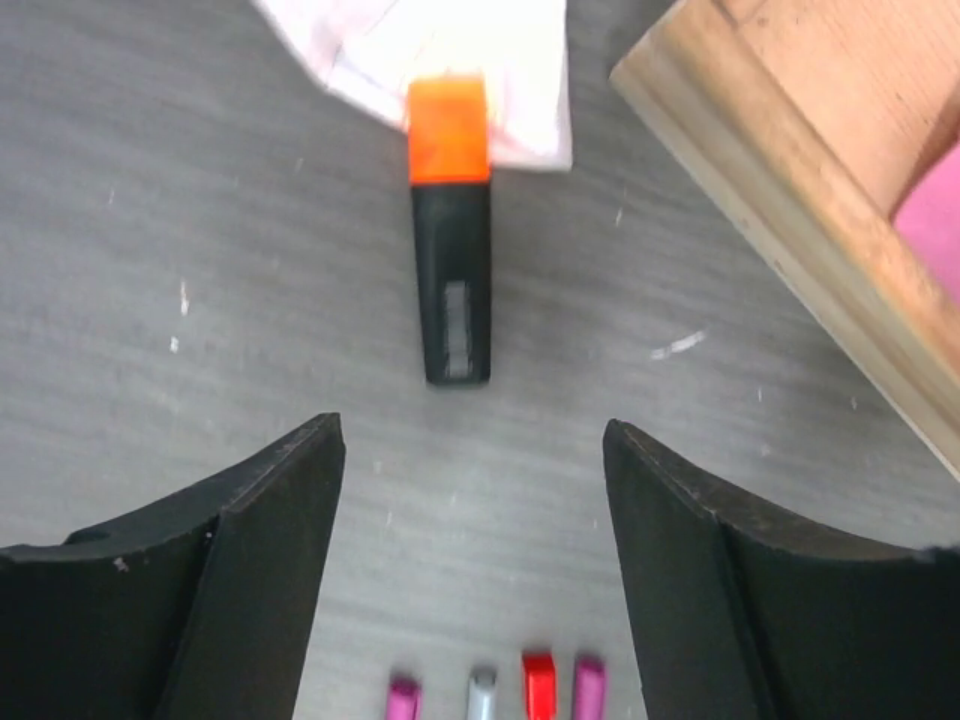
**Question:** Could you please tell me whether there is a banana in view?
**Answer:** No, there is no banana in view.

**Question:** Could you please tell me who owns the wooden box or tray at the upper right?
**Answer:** The photo can't show that.

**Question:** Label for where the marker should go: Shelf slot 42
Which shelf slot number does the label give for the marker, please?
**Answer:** The label gives shelf slot 42 for the marker.

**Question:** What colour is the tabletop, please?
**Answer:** The tabletop is grey.

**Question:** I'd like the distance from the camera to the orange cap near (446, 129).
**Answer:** About 7.7 in.

